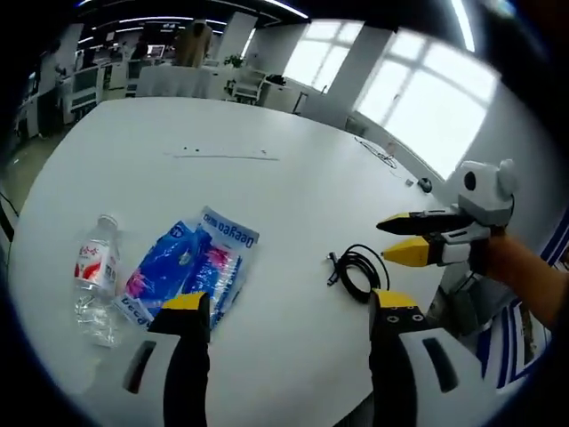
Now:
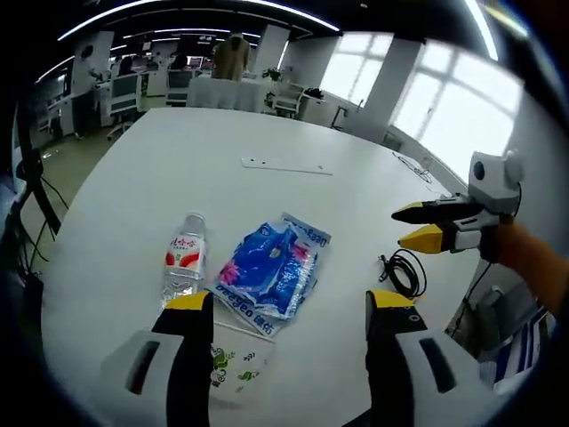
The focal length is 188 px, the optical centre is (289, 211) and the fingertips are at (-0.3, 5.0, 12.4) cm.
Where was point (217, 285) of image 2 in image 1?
[123, 298]
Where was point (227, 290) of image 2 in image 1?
[131, 305]
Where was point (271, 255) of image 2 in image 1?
[181, 262]
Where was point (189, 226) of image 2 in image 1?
[99, 230]
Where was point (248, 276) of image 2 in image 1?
[155, 287]
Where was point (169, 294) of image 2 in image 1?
[78, 309]
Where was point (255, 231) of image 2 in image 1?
[167, 232]
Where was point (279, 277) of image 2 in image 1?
[186, 290]
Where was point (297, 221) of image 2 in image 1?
[218, 218]
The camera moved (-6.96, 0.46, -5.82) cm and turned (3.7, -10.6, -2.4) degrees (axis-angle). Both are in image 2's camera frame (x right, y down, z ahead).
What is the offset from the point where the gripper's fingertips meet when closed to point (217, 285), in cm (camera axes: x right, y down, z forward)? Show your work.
Match in image 1: (123, 298)
Lens distortion: too large to triangulate
Depth ≈ 21.1 cm
Right of the camera ≈ -9.1 cm
Down from the camera ≈ 9.3 cm
From the fingertips = (right, down, depth) - fingertips = (-9.1, 9.3, 21.1) - (-0.3, 5.0, 12.4) = (-8.8, 4.3, 8.7) cm
Between the fingers? no
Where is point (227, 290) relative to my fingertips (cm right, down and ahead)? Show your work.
Match in image 1: (131, 305)
Lens distortion: too large to triangulate
Depth ≈ 21.2 cm
Right of the camera ≈ -7.9 cm
Down from the camera ≈ 9.9 cm
From the fingertips = (right, down, depth) - fingertips = (-7.9, 9.9, 21.2) - (-0.3, 5.0, 12.4) = (-7.6, 4.9, 8.8) cm
Between the fingers? no
